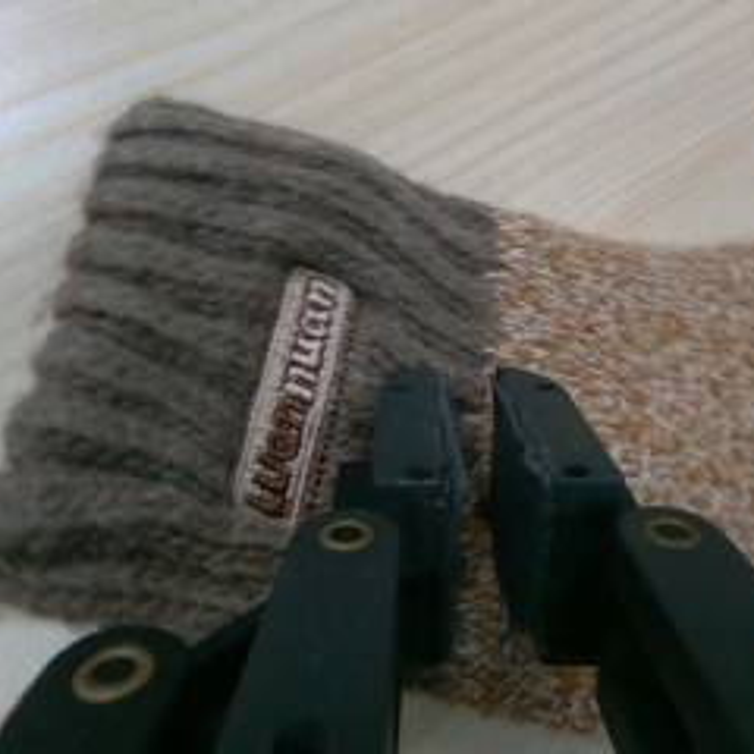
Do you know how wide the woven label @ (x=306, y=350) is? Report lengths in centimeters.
The woven label @ (x=306, y=350): about 1.3 cm.

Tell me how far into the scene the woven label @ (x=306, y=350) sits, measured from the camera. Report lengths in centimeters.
11.5 cm or so.

